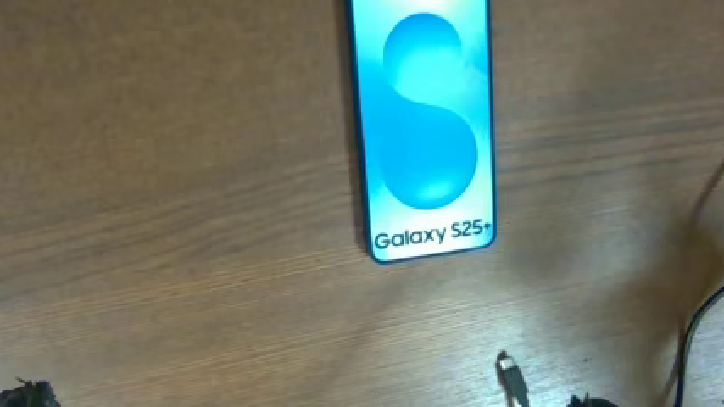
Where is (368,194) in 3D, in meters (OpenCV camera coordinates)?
(0.003, -0.005, 0.299)

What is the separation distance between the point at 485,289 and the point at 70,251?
0.235m

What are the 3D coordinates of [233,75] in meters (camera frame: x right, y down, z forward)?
(-0.066, -0.065, 0.279)

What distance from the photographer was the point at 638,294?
367 mm

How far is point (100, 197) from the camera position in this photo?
0.270 m

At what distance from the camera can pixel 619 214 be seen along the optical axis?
352 millimetres

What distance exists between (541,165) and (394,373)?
15.1 cm

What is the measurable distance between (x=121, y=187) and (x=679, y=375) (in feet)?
1.250

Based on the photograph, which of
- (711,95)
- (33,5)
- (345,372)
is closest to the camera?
(33,5)

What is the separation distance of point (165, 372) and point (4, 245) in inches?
4.17

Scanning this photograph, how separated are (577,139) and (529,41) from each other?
0.065 m

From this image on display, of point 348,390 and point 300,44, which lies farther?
point 348,390

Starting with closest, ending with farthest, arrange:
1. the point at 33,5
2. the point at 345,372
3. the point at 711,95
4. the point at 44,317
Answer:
the point at 33,5
the point at 44,317
the point at 345,372
the point at 711,95

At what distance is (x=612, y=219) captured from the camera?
0.352 meters

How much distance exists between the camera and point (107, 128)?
0.874ft

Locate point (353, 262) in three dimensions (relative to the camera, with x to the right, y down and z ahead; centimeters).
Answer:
(-0.5, 3.3, 31.1)

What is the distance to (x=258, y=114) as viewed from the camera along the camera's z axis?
285 millimetres

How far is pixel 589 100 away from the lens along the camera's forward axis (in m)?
0.334

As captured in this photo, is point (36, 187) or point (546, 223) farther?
point (546, 223)

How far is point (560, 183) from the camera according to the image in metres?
0.338

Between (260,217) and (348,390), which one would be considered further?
(348,390)

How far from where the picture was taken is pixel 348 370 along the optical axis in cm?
32.1

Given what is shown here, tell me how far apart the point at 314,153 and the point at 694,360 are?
0.992ft
